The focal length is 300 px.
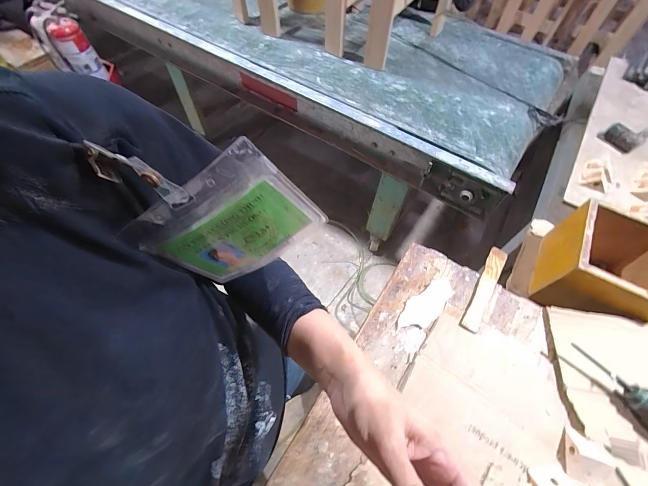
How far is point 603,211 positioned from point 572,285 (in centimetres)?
19.5

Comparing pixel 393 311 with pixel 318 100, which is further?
pixel 318 100

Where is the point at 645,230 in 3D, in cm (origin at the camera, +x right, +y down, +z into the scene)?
(69.5, -2.8, 64.5)

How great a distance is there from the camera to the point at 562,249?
0.672m

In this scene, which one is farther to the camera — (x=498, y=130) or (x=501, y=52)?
(x=501, y=52)

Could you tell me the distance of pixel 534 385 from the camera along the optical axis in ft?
1.741

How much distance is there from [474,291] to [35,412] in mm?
656

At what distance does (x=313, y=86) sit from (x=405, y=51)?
457 mm

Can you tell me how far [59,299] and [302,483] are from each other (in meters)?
0.478

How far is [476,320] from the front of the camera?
59.2 centimetres

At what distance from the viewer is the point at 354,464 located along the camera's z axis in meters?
0.475

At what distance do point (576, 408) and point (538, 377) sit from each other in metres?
0.066

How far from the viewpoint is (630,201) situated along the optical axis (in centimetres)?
76.3

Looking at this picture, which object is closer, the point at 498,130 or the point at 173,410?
the point at 173,410

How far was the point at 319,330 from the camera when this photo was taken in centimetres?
29.4

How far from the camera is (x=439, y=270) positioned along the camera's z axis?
2.141ft

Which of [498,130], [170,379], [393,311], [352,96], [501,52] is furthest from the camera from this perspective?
[501,52]

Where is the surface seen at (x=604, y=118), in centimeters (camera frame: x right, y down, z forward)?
(86.9, -38.6, 92.3)

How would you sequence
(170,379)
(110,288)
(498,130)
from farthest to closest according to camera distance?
(498,130) → (170,379) → (110,288)

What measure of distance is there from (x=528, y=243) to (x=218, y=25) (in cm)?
158.1

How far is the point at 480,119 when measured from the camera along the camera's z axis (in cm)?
104.8

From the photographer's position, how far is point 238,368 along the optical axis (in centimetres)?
34.1

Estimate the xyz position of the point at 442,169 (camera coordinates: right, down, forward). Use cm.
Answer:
(39.1, -24.3, 98.2)
